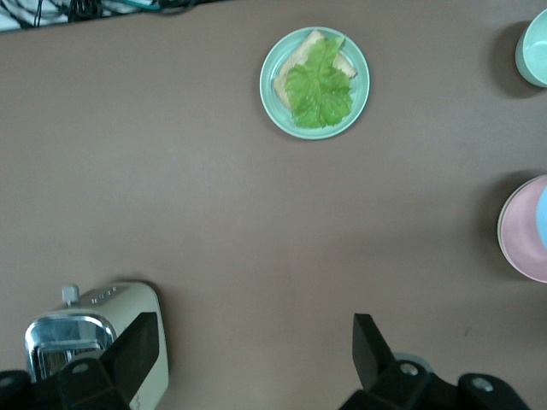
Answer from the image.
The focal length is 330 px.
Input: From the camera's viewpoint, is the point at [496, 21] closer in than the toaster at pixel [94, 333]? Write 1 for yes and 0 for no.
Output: 0
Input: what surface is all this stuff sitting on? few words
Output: plain grayish-brown tabletop
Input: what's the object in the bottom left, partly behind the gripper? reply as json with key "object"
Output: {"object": "toaster"}
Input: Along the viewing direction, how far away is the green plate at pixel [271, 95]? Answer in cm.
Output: Maybe 60.6cm.
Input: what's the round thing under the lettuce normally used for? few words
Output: serving food
